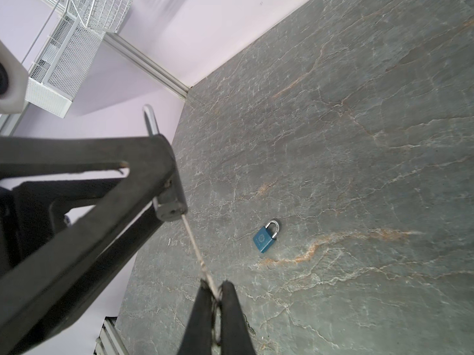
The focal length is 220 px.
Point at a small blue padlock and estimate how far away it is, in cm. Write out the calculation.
Location: (264, 240)
Opposite edges: (256, 246), (278, 223)
Size in the image = sqrt((278 - 256)^2 + (246 - 223)^2) = 32 px
True size ≈ 4.3 cm
Depth = focal length * true size / size in the image = 220 * 4.3 / 32 = 29.6 cm
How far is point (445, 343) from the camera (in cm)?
15.7
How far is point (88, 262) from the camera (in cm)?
6.8
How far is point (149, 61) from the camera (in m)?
0.739
